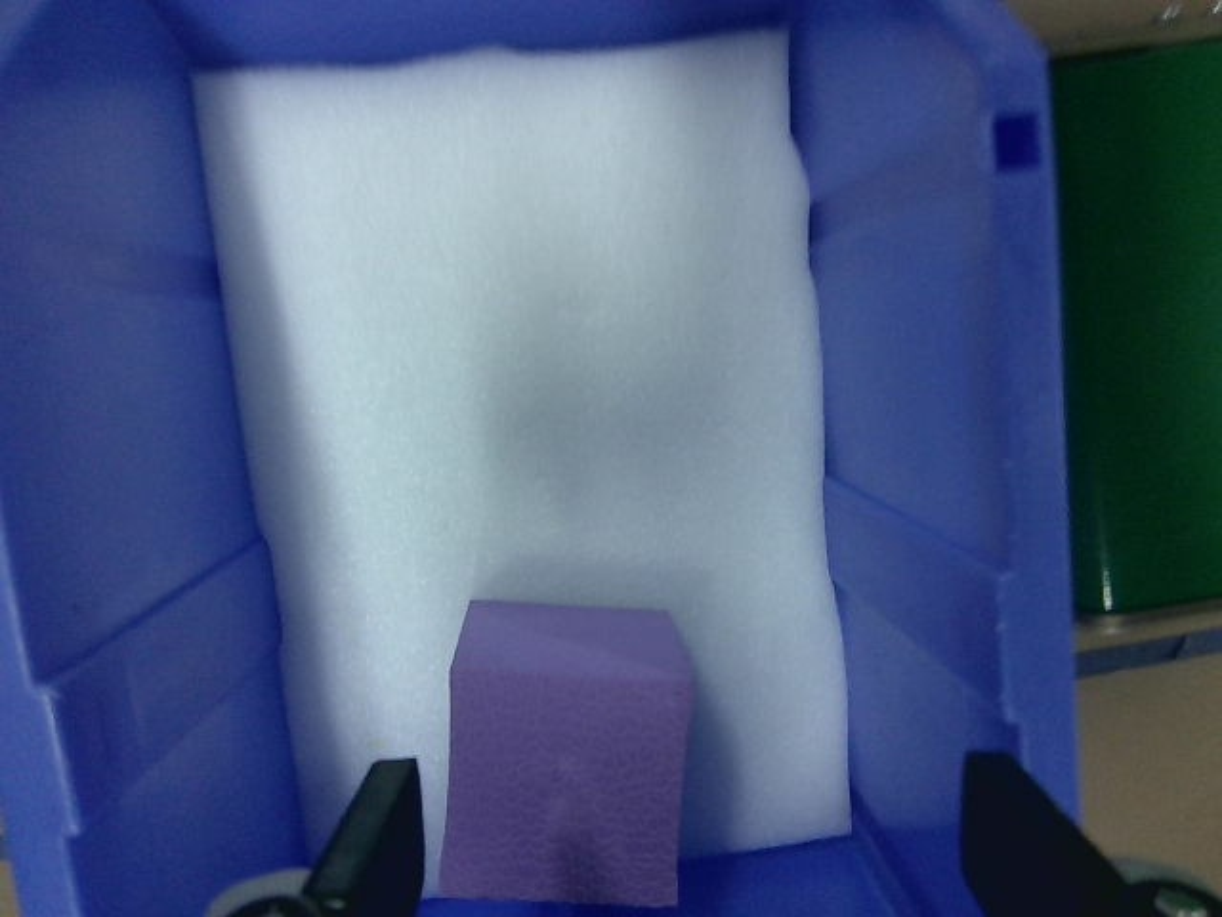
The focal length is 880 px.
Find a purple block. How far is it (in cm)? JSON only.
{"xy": [564, 778], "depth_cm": 21.8}
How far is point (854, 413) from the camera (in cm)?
24.0
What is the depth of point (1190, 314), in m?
0.233
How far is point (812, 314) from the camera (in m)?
0.261
